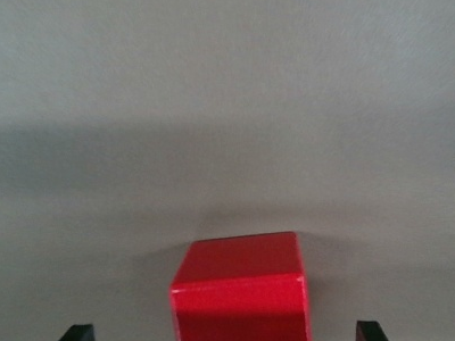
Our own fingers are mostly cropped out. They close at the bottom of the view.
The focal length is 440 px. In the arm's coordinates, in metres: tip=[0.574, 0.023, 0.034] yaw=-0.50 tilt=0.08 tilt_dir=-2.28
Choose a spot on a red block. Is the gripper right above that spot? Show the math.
Red block: pixel (238, 291)
Going straight down, the gripper lands at: (228, 331)
Error right in the picture: about 0.004 m
Error up in the picture: about 0.017 m
Picture right, in the arm's axes = (cos(yaw), sin(yaw)) = (cos(-0.50), sin(-0.50)) = (0.878, -0.479)
Picture up, in the arm's axes = (-sin(yaw), cos(yaw)) = (0.479, 0.878)
Move = error right * picture right + error up * picture up = 0.004 * (0.878, -0.479) + 0.017 * (0.479, 0.878) = (0.012, 0.013) m
Goal = tip + move = (0.574, 0.023) + (0.012, 0.013) = (0.586, 0.036) m
Length of the move = sqrt(0.012^2 + 0.013^2) = 0.018 m
Lined up (within 0.02 m)? 0.018 < 0.02, so yes
